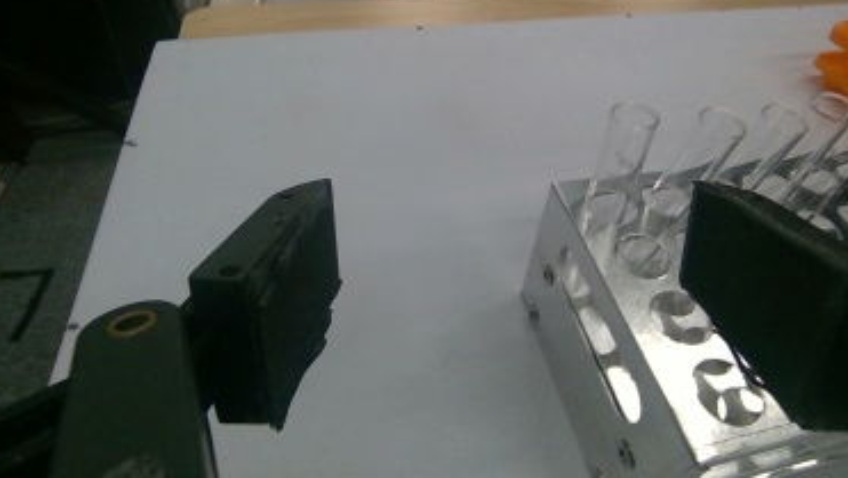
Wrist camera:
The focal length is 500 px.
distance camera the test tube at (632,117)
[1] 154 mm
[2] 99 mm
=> [1] 154 mm
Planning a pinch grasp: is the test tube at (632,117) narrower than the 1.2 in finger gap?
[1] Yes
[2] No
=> [1] Yes
